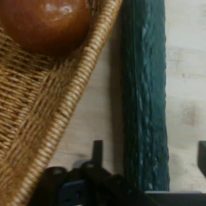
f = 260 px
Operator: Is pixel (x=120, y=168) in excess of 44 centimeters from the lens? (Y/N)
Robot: N
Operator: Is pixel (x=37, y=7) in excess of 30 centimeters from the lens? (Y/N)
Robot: N
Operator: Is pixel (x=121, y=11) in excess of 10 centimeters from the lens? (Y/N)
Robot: Y
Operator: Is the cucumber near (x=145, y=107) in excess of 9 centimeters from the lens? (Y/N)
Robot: Y
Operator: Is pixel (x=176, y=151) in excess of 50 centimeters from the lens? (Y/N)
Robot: N
